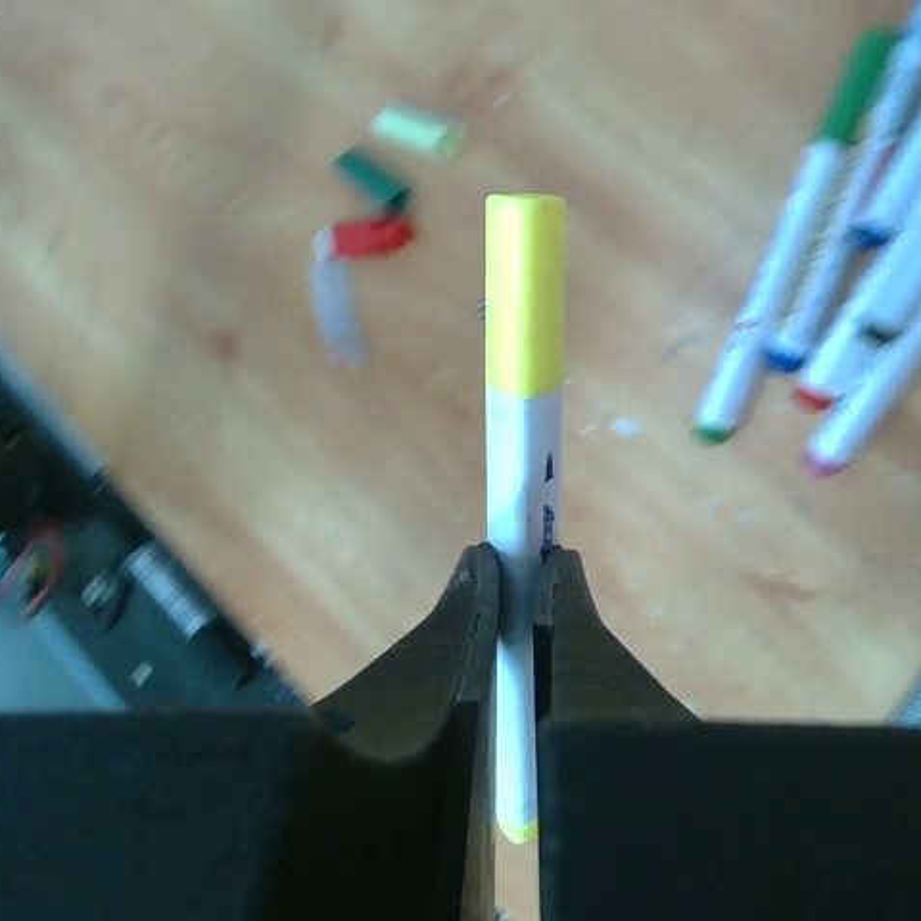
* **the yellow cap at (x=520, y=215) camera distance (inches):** 4.4
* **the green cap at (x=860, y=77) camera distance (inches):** 8.6
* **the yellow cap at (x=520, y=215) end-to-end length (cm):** 2.8
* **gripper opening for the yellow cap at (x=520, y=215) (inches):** 0.4
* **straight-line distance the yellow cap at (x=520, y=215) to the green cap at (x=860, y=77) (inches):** 6.0
